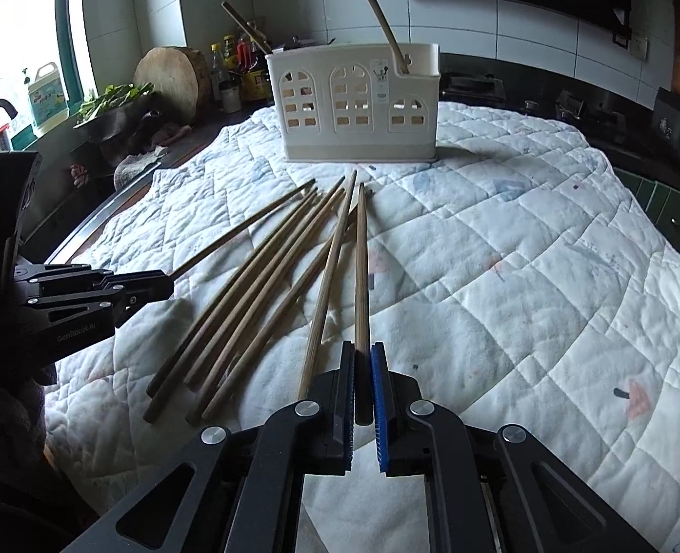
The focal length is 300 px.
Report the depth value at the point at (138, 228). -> 30.6 cm
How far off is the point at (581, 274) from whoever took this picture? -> 17.8 cm
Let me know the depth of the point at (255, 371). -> 15.8 cm
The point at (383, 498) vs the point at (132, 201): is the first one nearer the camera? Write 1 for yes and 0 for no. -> 1
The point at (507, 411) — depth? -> 12.3 cm
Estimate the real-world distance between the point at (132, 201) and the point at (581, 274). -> 59.9 cm
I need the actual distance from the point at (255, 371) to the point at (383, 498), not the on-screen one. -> 9.5 cm
